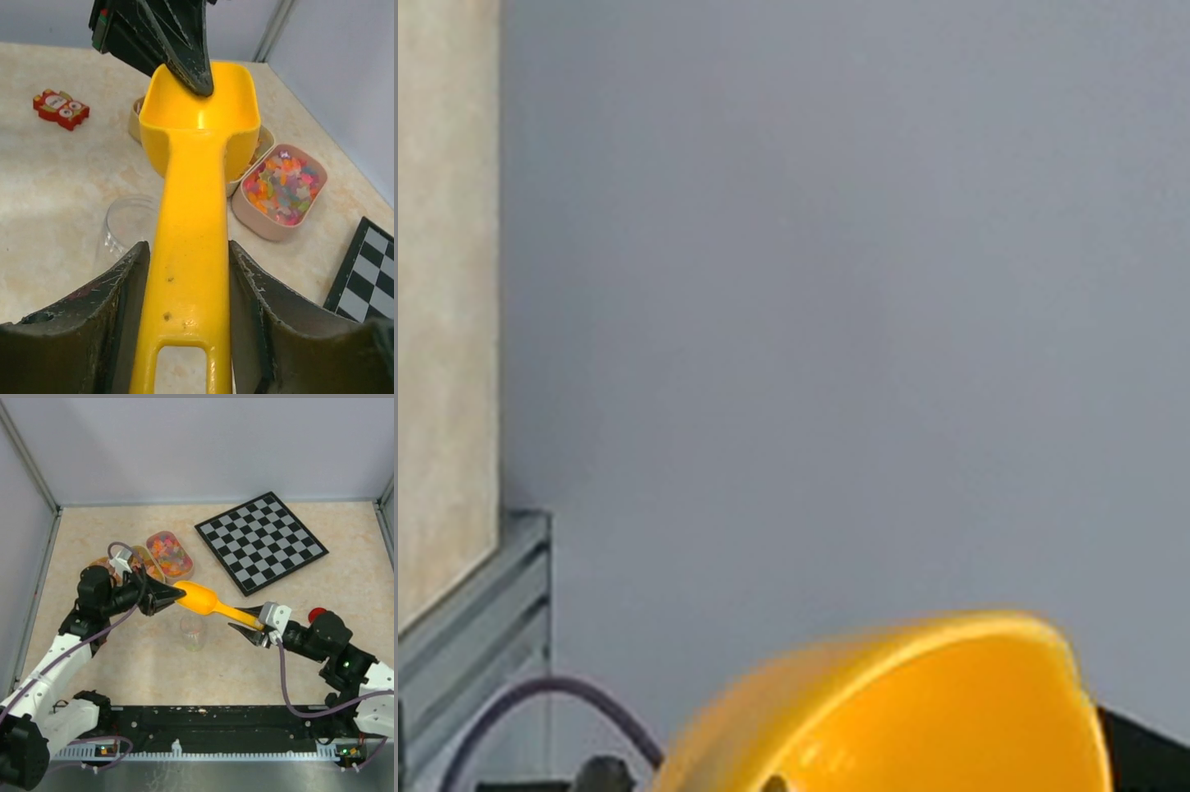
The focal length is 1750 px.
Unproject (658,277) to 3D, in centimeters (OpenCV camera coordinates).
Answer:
(-6.7, -5.6, 85.4)

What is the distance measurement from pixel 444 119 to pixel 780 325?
0.20 m

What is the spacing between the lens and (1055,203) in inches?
31.90

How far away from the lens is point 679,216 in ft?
2.77

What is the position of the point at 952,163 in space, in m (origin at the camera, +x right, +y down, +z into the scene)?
(0.071, -0.104, 0.816)

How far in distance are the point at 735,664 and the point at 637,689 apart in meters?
0.06

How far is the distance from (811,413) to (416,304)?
0.22 m

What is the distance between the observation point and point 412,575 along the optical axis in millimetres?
729

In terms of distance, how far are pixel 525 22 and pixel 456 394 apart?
190 millimetres

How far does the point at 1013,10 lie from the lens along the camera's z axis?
0.80m

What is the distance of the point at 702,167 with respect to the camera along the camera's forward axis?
0.84 m

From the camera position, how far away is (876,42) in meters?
0.81

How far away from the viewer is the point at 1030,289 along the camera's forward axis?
82.0 cm

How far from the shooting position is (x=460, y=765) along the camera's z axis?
0.79 meters

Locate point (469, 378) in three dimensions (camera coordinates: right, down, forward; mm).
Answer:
(-145, -7, 773)

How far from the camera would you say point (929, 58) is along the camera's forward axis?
0.81m
